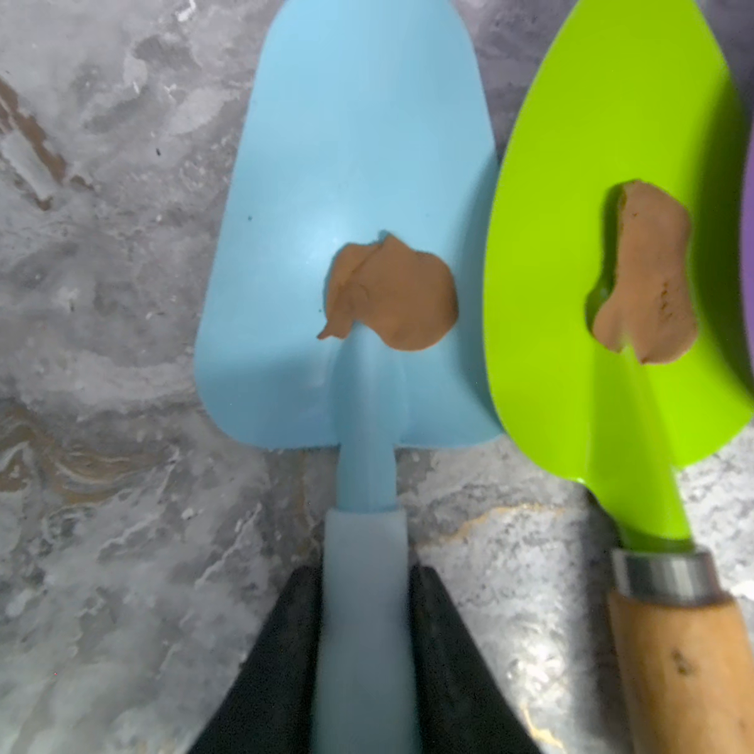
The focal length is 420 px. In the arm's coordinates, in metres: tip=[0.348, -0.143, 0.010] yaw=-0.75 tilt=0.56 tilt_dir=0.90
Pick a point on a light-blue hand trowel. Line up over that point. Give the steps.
Light-blue hand trowel: pixel (368, 150)
Spot straight below the gripper: (370, 595)
Error right in the picture ≈ -0.001 m
Error up in the picture ≈ 0.095 m
Picture right, in the arm's axes = (cos(yaw), sin(yaw)) = (cos(-0.75), sin(-0.75)) = (0.732, -0.682)
Picture up, in the arm's axes = (-sin(yaw), cos(yaw)) = (0.682, 0.732)
Move = error right · picture right + error up · picture up = -0.001 · (0.732, -0.682) + 0.095 · (0.682, 0.732) = (0.064, 0.070) m
Target = tip + move = (0.348, -0.143) + (0.064, 0.070) = (0.412, -0.073) m
Distance to move = √(0.064² + 0.070²) = 0.095 m
Lined up already (within 0.02 m)? 0.095 ≥ 0.02, so no
